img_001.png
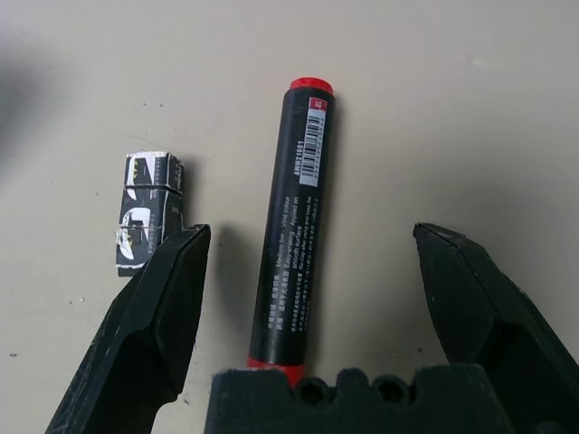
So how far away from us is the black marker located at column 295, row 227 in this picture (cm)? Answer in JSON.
{"answer_cm": 11.3}
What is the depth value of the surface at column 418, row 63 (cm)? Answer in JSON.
{"answer_cm": 13.1}
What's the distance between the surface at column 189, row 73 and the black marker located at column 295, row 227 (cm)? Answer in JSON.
{"answer_cm": 7.9}
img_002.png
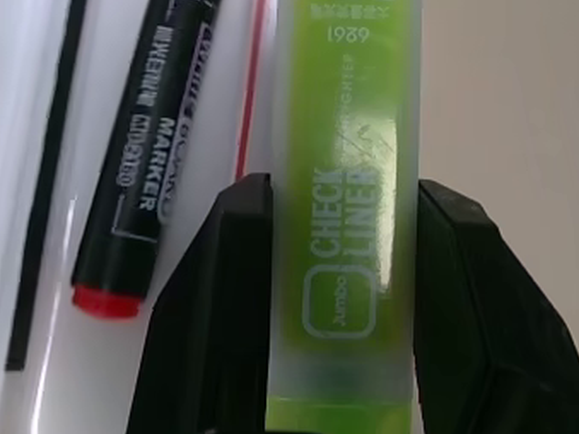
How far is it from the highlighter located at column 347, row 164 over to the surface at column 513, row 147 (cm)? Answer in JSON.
{"answer_cm": 7.6}
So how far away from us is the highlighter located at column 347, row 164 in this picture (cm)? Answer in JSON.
{"answer_cm": 10.6}
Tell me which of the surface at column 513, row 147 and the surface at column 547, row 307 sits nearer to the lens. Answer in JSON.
{"answer": "surface at column 547, row 307"}
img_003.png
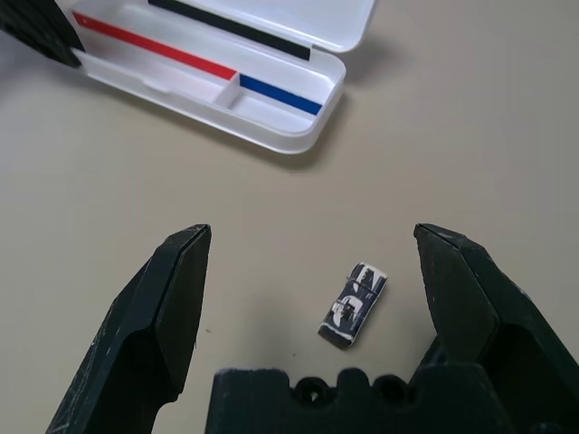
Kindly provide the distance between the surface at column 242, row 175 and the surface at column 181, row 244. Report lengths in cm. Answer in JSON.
{"answer_cm": 12.3}
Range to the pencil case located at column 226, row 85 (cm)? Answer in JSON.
{"answer_cm": 23.5}
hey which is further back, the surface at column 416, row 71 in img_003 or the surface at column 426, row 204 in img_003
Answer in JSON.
{"answer": "surface at column 416, row 71 in img_003"}
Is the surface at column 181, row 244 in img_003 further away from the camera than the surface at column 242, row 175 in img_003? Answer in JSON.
{"answer": false}
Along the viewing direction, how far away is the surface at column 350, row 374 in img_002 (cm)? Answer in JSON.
{"answer_cm": 10.5}
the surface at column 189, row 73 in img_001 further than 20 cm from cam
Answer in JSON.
{"answer": false}
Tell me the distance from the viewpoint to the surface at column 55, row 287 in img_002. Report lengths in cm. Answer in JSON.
{"answer_cm": 16.5}
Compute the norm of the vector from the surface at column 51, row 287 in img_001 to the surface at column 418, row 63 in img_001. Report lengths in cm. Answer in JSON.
{"answer_cm": 16.0}
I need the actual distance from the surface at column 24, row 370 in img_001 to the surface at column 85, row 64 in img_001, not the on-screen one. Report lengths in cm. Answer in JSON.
{"answer_cm": 12.2}
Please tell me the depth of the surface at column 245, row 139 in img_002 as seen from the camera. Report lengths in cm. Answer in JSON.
{"answer_cm": 16.6}
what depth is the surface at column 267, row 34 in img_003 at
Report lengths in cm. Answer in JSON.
{"answer_cm": 26.2}
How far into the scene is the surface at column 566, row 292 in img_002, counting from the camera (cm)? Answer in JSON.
{"answer_cm": 16.0}
